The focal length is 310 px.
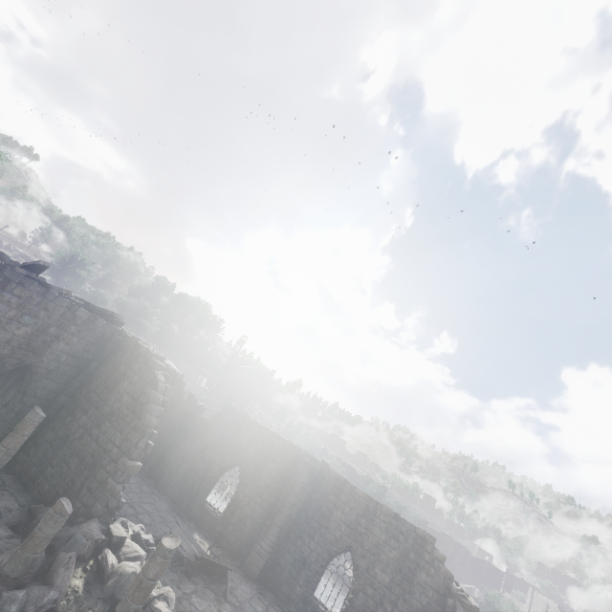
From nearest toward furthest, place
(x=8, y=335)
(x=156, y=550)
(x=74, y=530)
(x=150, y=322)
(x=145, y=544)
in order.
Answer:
(x=156, y=550)
(x=74, y=530)
(x=8, y=335)
(x=145, y=544)
(x=150, y=322)

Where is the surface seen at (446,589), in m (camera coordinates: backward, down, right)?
(-15.55, 14.41, 7.12)

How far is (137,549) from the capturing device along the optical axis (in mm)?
11109

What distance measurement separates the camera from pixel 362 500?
18078mm

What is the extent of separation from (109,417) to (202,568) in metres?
8.51

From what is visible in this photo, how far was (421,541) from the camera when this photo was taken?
16625mm

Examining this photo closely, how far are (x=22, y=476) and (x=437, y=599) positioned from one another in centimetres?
2007

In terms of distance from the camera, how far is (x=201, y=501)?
1969 cm

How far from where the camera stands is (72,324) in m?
13.5

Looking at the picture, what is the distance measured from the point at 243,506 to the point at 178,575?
6.11 m

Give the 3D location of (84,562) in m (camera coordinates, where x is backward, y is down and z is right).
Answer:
(-9.95, 8.35, -7.20)

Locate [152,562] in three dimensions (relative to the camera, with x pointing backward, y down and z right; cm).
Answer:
(-780, 655, -391)

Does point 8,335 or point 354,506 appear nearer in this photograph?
point 8,335

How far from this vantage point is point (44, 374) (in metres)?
13.2

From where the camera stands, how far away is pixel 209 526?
18859mm

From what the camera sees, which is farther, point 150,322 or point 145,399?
point 150,322

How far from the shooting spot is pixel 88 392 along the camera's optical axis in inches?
557

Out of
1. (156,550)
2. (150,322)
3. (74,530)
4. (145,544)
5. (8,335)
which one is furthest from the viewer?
(150,322)

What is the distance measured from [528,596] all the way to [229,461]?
268ft

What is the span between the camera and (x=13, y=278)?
436 inches

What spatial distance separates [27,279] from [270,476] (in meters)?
16.6

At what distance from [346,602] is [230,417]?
40.1ft

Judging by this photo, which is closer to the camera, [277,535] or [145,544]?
[145,544]
